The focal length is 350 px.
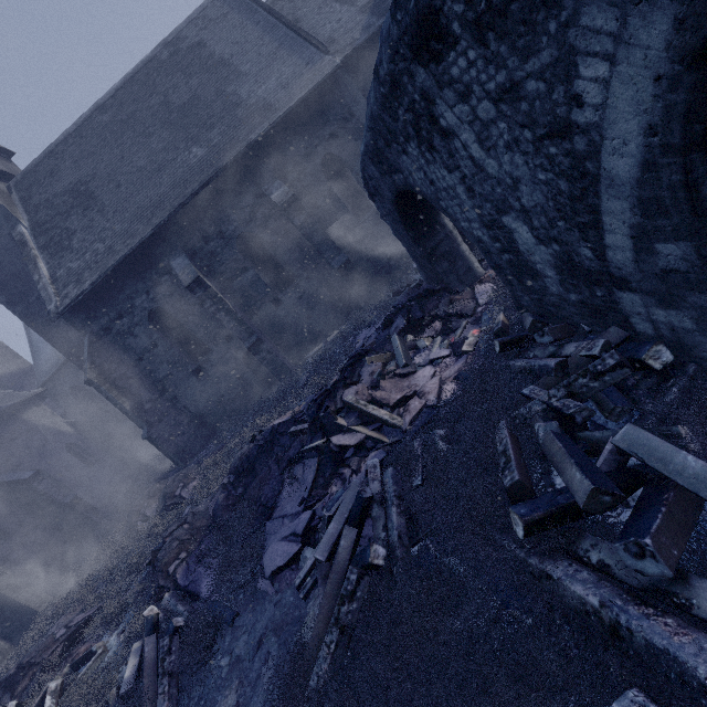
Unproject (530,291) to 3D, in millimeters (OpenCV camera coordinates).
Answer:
(2386, -840, 4758)

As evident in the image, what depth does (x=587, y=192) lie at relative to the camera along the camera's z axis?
2836mm

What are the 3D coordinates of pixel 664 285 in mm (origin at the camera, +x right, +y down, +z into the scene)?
(2505, -547, 2848)

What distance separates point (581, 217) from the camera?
121 inches

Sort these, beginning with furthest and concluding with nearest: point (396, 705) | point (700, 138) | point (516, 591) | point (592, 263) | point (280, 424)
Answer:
point (280, 424)
point (592, 263)
point (516, 591)
point (396, 705)
point (700, 138)

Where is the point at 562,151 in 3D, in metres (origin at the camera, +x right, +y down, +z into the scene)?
(1.63, -1.57, 2.75)

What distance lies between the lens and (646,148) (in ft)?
7.16

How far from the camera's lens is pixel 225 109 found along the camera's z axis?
13.0 m

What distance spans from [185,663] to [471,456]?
15.9ft

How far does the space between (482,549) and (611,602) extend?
1.12 meters

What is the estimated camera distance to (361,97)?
42.3 feet

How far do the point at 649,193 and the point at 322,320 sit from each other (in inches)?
491

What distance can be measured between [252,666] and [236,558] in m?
1.87

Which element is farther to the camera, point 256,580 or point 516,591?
point 256,580

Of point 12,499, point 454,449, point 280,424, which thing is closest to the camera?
point 454,449

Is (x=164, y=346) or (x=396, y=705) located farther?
(x=164, y=346)

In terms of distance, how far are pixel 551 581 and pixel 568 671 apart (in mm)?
521

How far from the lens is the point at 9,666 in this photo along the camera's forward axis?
9375mm

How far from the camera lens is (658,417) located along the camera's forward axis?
3.10 metres

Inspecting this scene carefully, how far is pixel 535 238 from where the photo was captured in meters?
3.84

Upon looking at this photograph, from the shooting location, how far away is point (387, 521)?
4305 millimetres

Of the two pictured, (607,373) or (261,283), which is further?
(261,283)

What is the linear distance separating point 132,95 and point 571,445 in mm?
19432
